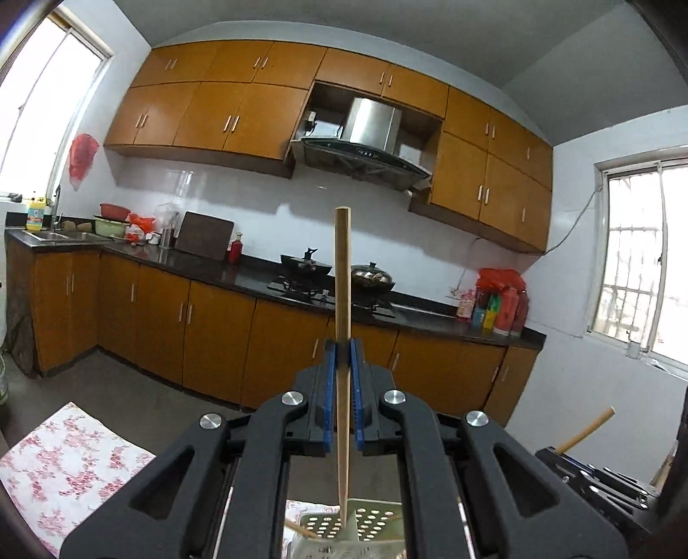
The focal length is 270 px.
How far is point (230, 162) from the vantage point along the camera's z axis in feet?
5.271

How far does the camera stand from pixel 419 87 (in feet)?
4.723

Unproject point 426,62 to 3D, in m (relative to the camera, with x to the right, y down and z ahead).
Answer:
(0.663, -1.724, 1.504)

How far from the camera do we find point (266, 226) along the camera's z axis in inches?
71.30

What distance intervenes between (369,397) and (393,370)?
56.22 inches

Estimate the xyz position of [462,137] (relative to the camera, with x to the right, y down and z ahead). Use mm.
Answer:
(823, -976, 1507)

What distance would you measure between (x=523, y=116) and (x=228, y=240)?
105.47 inches

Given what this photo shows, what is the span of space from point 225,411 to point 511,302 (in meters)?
2.030

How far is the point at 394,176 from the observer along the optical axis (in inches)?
62.84

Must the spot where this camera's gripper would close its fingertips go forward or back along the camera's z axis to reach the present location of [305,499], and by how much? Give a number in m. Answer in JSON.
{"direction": "forward", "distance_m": 0.724}

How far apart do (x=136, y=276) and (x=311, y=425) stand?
64.55 inches

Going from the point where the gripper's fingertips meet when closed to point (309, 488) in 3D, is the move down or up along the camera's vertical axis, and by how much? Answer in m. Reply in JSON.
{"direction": "down", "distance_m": 0.919}

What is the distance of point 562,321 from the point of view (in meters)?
1.377

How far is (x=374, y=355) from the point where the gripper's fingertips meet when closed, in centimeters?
131.7

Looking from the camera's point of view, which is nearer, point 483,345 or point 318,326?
point 318,326

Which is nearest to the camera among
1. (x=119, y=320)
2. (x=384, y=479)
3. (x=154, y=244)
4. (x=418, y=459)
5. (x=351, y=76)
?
(x=418, y=459)

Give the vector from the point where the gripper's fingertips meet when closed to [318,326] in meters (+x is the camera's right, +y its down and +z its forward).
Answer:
(-0.124, 0.203, 1.204)

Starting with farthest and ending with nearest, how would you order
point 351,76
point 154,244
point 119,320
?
point 154,244
point 351,76
point 119,320

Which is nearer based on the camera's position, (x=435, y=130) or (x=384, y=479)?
(x=384, y=479)

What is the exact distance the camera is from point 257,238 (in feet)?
5.938

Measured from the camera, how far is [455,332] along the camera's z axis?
1469 mm

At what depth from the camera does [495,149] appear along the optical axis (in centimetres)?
153.6

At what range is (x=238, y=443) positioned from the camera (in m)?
0.064

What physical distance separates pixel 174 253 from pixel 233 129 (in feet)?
2.976

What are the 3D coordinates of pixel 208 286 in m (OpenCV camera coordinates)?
(-0.697, 0.035, 1.252)

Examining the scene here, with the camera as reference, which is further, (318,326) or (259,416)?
(318,326)

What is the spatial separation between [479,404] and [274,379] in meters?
1.356
